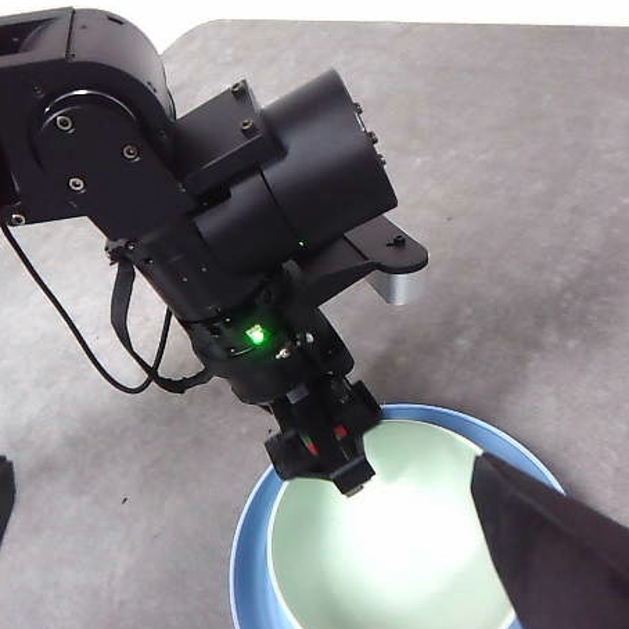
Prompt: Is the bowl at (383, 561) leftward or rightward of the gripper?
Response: right

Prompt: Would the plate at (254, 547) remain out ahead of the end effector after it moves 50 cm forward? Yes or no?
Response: no

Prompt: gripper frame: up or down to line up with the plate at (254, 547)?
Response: down

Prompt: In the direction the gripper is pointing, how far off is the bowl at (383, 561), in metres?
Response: 0.187 m

